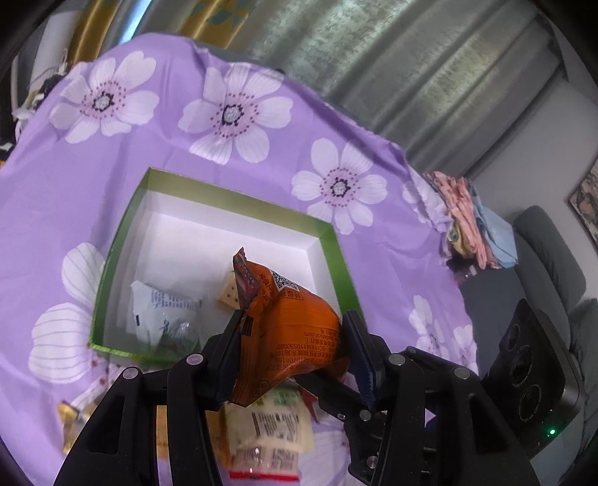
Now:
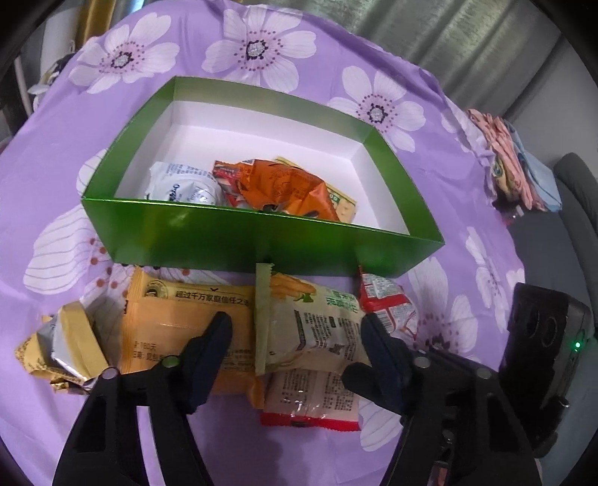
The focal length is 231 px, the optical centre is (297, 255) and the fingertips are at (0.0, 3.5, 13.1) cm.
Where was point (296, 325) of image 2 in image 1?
[253, 423]
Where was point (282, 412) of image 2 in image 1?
[244, 470]
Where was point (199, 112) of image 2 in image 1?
[170, 203]
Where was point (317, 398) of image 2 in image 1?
[267, 461]
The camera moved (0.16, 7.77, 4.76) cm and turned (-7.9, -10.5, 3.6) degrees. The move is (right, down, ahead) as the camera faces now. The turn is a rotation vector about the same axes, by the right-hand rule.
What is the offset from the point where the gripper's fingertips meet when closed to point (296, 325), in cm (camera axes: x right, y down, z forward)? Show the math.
Match in image 1: (253, 423)
Lens distortion: too large to triangulate
Depth ~ 11.9 cm
Right of the camera = (x - centre x) * depth / focal length = (296 - 297) * 11.9 / 231 = -0.1 cm
Down from the camera = (y - centre y) * depth / focal length = (325 - 255) * 11.9 / 231 = 3.6 cm
Offset = (right, down, depth) - fingertips = (-0.1, 3.6, 11.9) - (0.0, 3.5, 13.1) = (-0.1, 0.1, -1.2) cm
Would the fingertips close on that exact spot? yes
